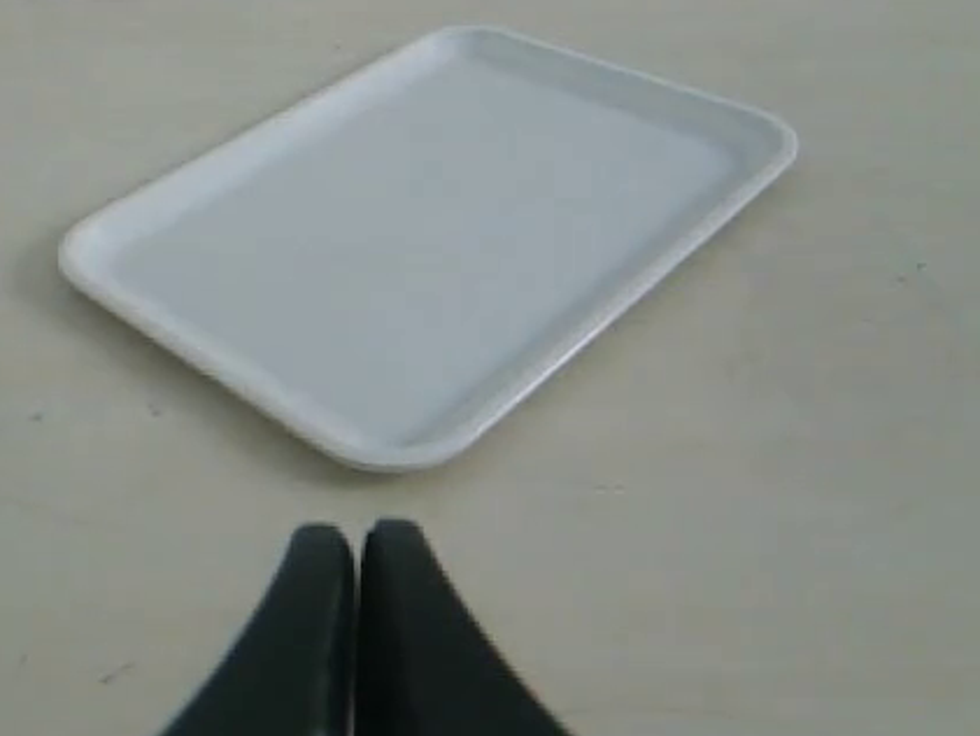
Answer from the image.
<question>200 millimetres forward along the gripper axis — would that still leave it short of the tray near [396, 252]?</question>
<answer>yes</answer>
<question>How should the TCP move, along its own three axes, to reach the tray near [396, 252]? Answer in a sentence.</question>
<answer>The fingertips will meet the tray near [396, 252] after a gripper-frame move of 17 millimetres right, 65 millimetres down and 314 millimetres forward.</answer>
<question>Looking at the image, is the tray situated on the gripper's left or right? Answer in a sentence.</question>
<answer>Horizontally, the tray is offset from the gripper to the right.</answer>
